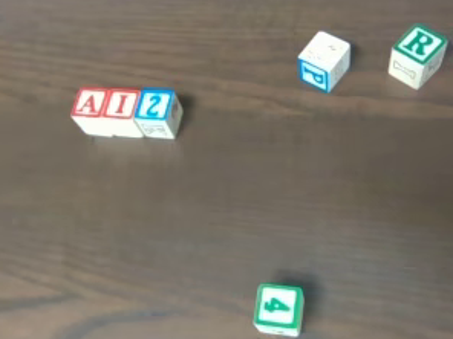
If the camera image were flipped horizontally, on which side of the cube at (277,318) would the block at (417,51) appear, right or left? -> left
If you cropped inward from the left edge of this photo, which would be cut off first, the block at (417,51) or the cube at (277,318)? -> the cube
